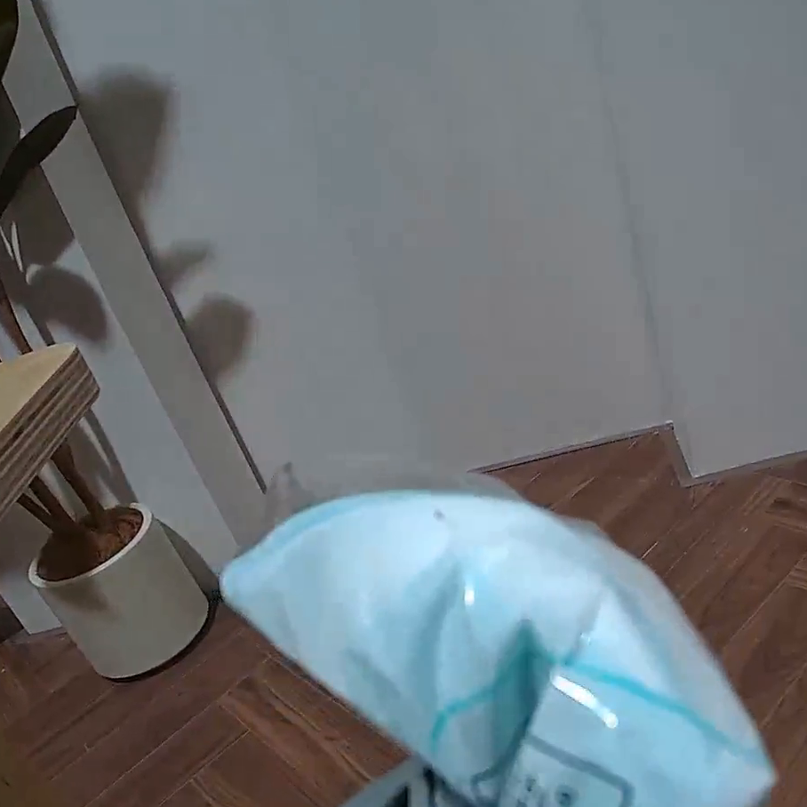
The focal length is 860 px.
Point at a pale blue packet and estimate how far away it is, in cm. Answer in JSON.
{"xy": [489, 659], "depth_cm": 9.9}
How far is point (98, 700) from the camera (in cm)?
136.6
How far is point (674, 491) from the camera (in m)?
1.43
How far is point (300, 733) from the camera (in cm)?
118.9
